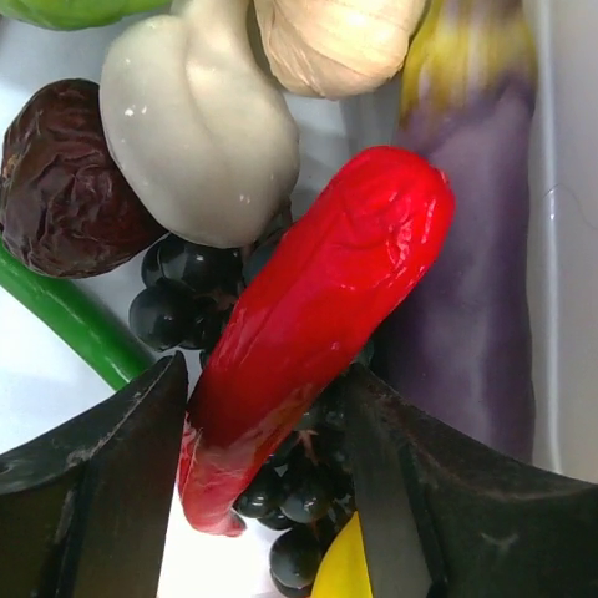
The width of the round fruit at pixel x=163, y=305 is 2.0 centimeters.
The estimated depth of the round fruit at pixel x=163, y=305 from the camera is 15.1 centimeters.
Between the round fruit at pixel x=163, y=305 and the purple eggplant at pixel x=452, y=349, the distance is 8.0 centimeters.
